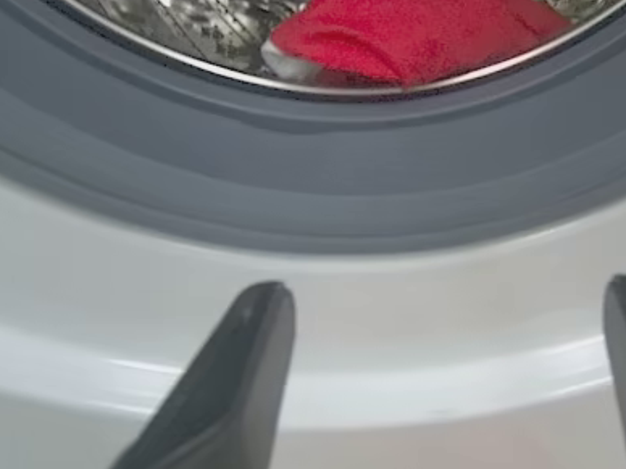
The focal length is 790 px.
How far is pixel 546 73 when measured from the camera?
11.67 inches

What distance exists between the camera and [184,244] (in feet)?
0.939

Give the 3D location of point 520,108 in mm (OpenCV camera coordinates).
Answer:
(78, -46, 289)

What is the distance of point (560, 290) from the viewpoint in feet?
0.987

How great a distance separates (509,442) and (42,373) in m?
0.192

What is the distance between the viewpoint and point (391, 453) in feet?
1.138

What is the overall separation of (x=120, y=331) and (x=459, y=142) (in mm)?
146

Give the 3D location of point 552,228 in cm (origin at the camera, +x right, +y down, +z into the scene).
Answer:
(8.8, -0.1, 28.1)

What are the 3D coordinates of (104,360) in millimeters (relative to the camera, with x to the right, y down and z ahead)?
(-78, 49, 319)

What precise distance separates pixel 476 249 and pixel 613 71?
8.2cm

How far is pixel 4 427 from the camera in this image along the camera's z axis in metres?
0.327

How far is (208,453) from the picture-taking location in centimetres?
8.3

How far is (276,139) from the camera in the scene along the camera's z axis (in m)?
0.294

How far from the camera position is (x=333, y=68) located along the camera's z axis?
0.320m

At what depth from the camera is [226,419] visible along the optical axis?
8.6cm

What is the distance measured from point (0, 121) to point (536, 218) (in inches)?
6.84

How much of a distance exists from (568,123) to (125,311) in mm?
177

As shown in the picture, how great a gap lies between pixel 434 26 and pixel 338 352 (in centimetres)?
13.6
